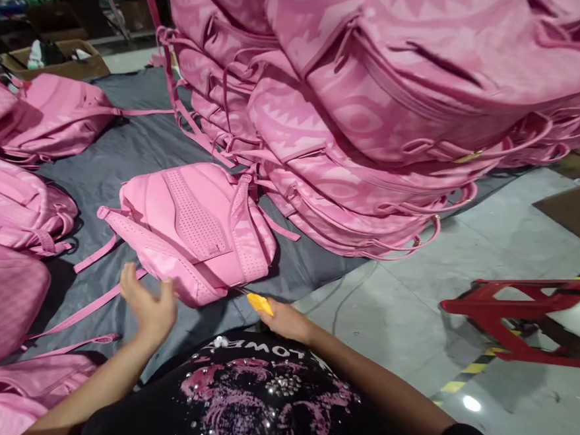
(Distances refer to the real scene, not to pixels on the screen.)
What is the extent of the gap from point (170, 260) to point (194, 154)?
64.4 cm

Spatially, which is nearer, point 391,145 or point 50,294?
point 391,145

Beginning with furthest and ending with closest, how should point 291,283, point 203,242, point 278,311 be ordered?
1. point 291,283
2. point 203,242
3. point 278,311

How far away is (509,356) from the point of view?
143.8cm

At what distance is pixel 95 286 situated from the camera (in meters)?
0.486

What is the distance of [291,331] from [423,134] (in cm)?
44.8

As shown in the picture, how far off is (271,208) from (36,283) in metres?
0.704

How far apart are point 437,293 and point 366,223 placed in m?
1.591

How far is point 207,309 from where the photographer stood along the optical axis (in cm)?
52.1

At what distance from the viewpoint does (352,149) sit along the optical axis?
43.5 centimetres

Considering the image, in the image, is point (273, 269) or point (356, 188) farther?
point (273, 269)

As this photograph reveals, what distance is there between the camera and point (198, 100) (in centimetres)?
72.6

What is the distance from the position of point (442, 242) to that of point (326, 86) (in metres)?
1.996

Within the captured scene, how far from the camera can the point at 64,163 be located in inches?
26.24

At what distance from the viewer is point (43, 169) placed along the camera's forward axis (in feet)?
2.064

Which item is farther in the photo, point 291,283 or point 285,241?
point 285,241

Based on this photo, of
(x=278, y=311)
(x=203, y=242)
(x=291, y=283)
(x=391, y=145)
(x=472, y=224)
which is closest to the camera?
(x=391, y=145)

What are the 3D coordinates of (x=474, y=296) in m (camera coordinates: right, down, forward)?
(1.115, 0.665, 1.590)

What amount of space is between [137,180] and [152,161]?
0.321 metres

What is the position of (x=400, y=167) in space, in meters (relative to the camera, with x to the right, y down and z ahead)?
(0.187, -0.117, 0.432)

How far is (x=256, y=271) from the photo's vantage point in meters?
0.448

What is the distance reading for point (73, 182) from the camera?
2.078ft

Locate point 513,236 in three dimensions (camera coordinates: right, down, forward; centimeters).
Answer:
(179.9, 22.7, 222.6)
